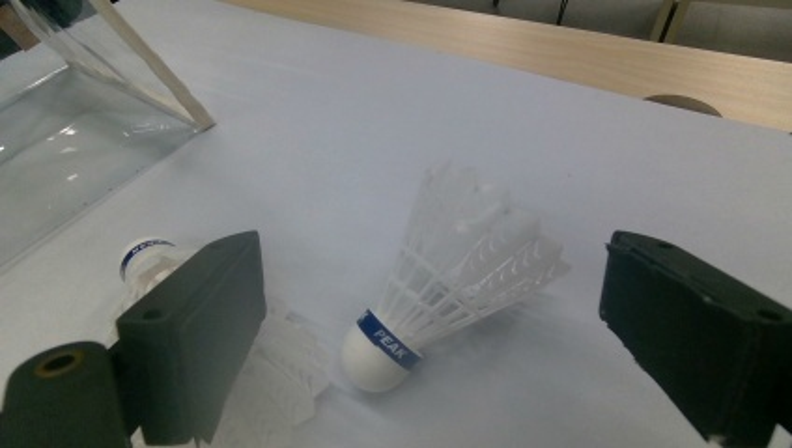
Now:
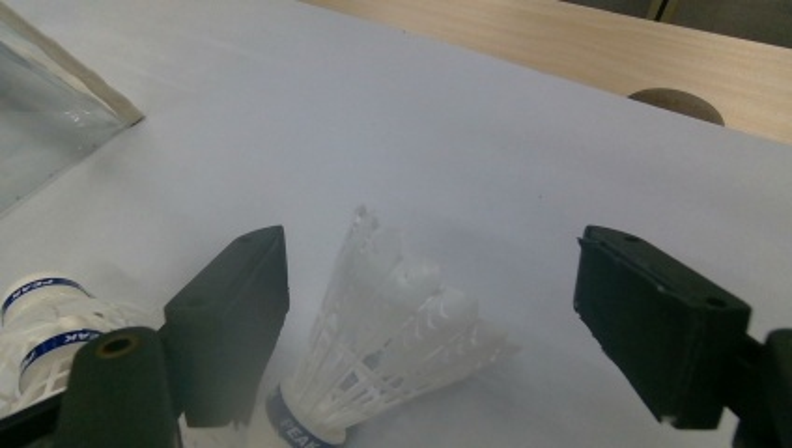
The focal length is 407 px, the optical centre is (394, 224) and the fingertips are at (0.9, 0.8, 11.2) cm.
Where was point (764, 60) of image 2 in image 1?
[756, 71]
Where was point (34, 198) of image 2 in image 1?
[125, 189]
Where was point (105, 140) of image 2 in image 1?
[182, 143]
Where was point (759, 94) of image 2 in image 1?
[752, 96]
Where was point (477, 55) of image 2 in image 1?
[504, 68]
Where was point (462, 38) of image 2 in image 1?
[487, 58]
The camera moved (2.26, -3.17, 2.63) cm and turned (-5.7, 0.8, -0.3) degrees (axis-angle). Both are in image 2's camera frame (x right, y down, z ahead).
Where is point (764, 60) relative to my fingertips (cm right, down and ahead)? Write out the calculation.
Match in image 1: (756, 71)
Lens distortion: small
Corrected for the turn = (756, 71) rotated by (5.7, -0.8, 0.3) degrees = (762, 27)
Shift in y = 27 - 60 = -33 px
Pixels from centre = 27 - 224 = -197 px
Depth = (focal length · move down - pixels from centre · move ahead) / shift = (407 · (-3.17) - (-197) · 2.63) / (-33) = (-1290.19 - (-518.11)) / (-33) = -772.08 / (-33) = 23.4 cm
Right of the camera ≈ 21.5 cm
Down from the camera ≈ -9.5 cm
Offset = (right, down, depth) - fingertips = (21.5, -9.5, 23.4) - (0.9, 0.8, 11.2) = (20.6, -10.3, 12.2) cm
Would closing now pinch that exact spot? no
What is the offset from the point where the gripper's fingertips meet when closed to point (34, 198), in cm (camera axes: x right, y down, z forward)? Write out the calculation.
Match in image 1: (125, 189)
Lens distortion: small
Corrected for the turn = (125, 189) rotated by (5.7, -0.8, 0.3) degrees = (113, 146)
Shift in x = 113 - 34 = 79 px
Pixels from centre = 113 - 394 = -281 px
Depth = (focal length · move right - pixels from centre · move ahead) / shift = (407 · 2.26 - (-281) · 2.63) / 79 = (919.82 - (-739.03)) / 79 = 1658.85 / 79 = 21.0 cm
Right of the camera ≈ -18.8 cm
Down from the camera ≈ -1.3 cm
Offset = (right, down, depth) - fingertips = (-18.8, -1.3, 21.0) - (0.9, 0.8, 11.2) = (-19.7, -2.1, 9.8) cm
Would closing now pinch that exact spot? no
